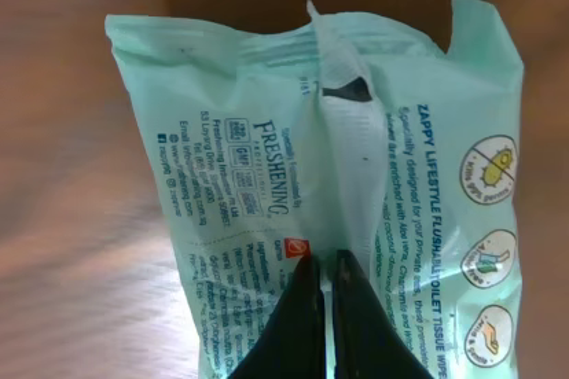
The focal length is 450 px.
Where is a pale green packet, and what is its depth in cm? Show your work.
Location: (264, 133)
Edge pixels: (162, 204), (513, 186)
Apparent size = sqrt((513 - 162)^2 + (204 - 186)^2) = 351 px
Real size ≈ 7.1 cm
Distance from the camera = focal length * real size / apparent size = 450 * 7.1 / 351 = 9.1 cm
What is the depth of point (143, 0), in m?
0.096
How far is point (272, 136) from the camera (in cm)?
8.6
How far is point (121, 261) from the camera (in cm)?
10.8
